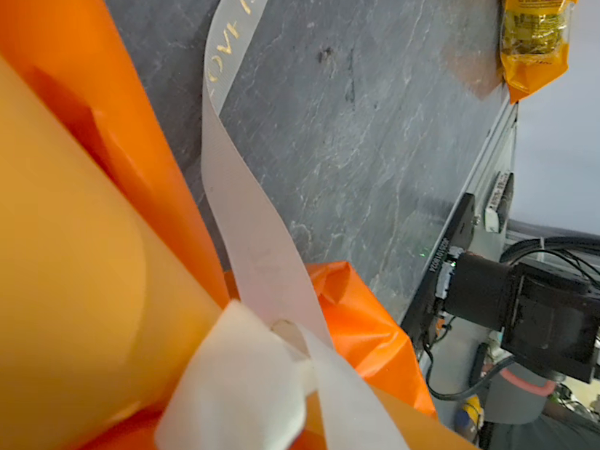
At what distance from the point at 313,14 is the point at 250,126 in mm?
66

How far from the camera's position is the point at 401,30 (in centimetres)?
32.9

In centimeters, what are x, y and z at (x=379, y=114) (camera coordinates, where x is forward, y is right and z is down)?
(32.8, 5.0, -6.9)

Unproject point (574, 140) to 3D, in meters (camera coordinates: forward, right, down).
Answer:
(0.739, 0.376, -0.114)

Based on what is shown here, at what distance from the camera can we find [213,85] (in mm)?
185

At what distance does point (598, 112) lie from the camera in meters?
0.700

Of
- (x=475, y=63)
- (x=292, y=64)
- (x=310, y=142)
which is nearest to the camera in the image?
(x=292, y=64)

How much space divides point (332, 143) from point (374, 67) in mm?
59

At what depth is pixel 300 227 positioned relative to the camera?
10.66 inches

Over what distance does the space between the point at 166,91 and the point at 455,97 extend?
359mm

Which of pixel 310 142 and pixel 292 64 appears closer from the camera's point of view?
pixel 292 64

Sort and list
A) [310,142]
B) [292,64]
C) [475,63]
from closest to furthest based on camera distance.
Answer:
[292,64], [310,142], [475,63]

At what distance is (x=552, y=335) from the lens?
46.4 centimetres

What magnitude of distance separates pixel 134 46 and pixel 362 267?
24.8cm

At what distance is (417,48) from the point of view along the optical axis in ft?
1.174

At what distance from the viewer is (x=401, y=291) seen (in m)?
0.453

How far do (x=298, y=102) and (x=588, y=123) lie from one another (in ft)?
2.016

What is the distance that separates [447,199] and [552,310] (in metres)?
0.128

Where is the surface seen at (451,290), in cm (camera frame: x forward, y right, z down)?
(53.3, 14.9, 5.9)

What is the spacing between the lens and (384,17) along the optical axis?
30.0 cm

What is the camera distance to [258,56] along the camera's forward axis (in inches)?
8.05
